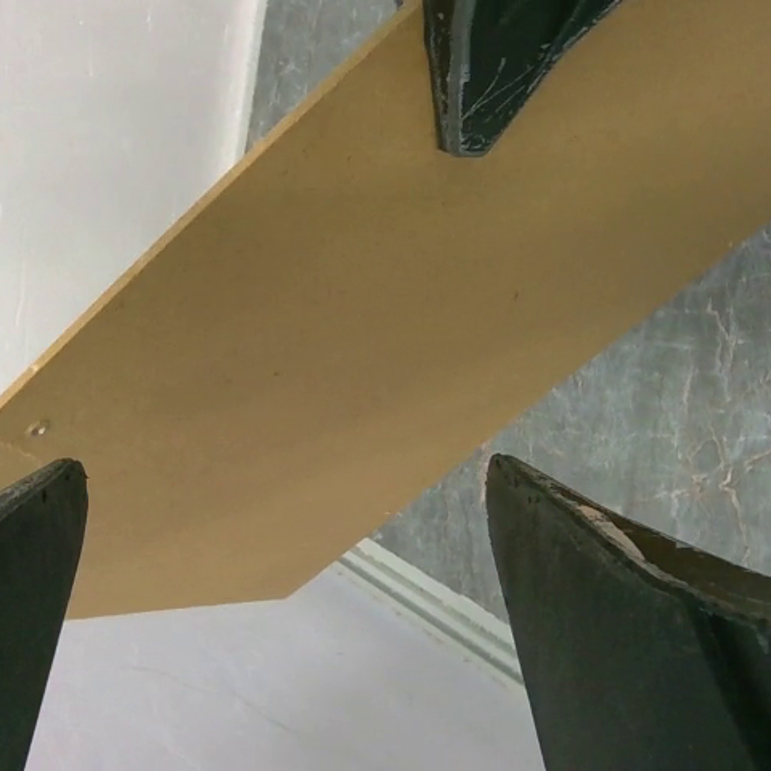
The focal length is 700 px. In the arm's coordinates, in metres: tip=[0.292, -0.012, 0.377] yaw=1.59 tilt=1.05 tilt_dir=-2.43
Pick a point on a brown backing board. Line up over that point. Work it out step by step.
Brown backing board: pixel (392, 281)
Going straight down, the gripper lands at: (764, 354)
Gap right in the image: about -0.018 m
Gap up in the image: about 0.041 m
Image right, in the arm's axes = (cos(yaw), sin(yaw)) = (cos(1.59), sin(1.59)) = (-0.019, 1.000)
Image up, in the arm's axes = (-sin(yaw), cos(yaw)) = (-1.000, -0.019)
Move = gap right * image right + gap up * image up = -0.018 * (-0.019, 1.000) + 0.041 * (-1.000, -0.019) = (-0.041, -0.019) m
Target = tip + move = (0.292, -0.012) + (-0.041, -0.019) = (0.251, -0.031) m
Distance to move = sqrt((-0.041)^2 + (-0.019)^2) = 0.045 m
Lined up to begin with (within 0.02 m)? 0.045 >= 0.02, so no
